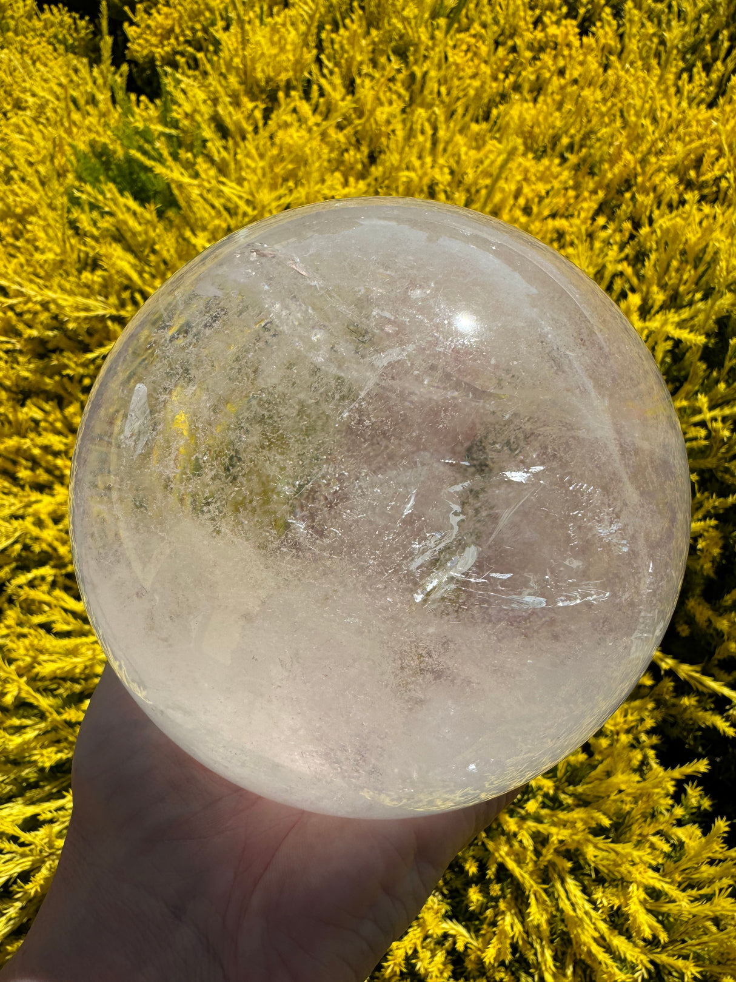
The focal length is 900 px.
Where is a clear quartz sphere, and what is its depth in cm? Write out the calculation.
Location: (379, 507)
Edge pixels: (128, 683), (629, 330)
Size in the image = √((629 - 128)² + (683 - 330)²) = 613 px
True size ≈ 14.8 cm
Depth = focal length × true size / size in the image = 900 × 14.8 / 613 = 21.7 cm
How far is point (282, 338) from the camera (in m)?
0.22
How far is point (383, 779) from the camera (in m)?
0.22
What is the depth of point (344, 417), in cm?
21.2
